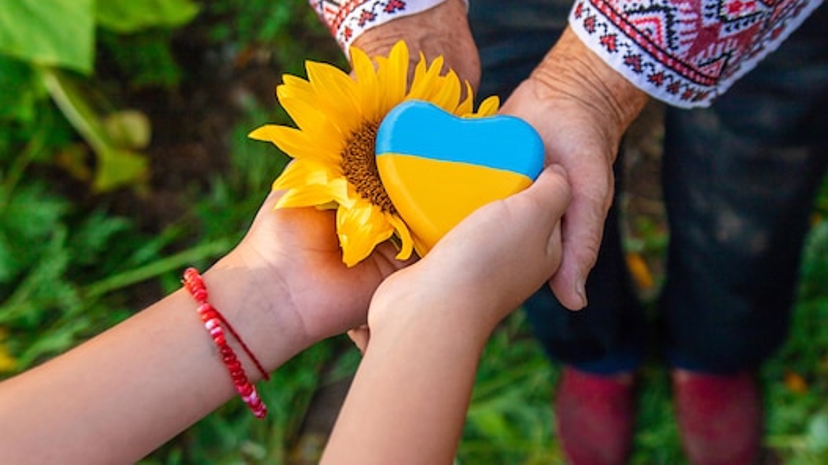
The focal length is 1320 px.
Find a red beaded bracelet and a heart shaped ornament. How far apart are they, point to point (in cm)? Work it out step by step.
Red beaded bracelet: pixel (223, 346), depth ≈ 48.9 cm
Heart shaped ornament: pixel (451, 165), depth ≈ 50.3 cm
Gap in the image plane ≈ 10.7 cm
Depth gap = 50.3 − 48.9 = 1.4 cm
Straight-line distance = √(gap in the image plane² + depth gap²) = √(10.7² + 1.4²) = 10.8 cm
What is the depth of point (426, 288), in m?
0.450
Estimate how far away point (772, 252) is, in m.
0.688
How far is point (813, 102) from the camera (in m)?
0.598
